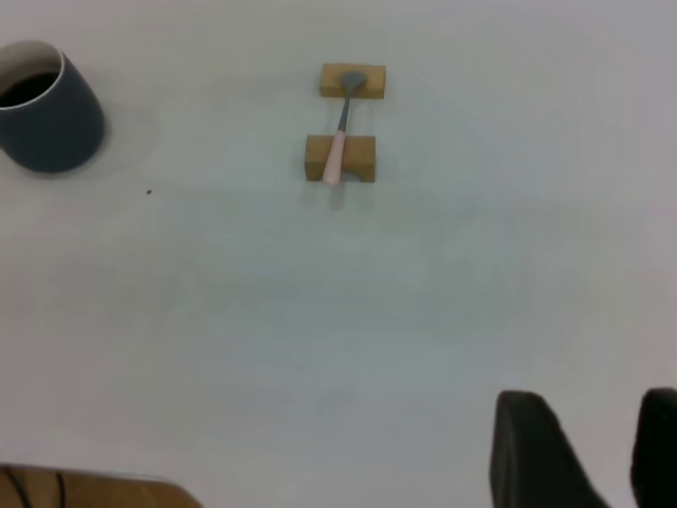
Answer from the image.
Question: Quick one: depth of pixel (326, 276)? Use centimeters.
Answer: Approximately 52.8 centimeters.

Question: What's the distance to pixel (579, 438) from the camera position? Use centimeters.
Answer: Roughly 46.9 centimeters.

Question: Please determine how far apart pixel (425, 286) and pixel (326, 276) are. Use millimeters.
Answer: Approximately 81 millimeters.

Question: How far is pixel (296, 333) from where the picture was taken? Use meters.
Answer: I'd estimate 0.506 meters.

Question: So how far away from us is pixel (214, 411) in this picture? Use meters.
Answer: The depth is 0.480 meters.

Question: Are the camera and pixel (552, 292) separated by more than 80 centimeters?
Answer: no

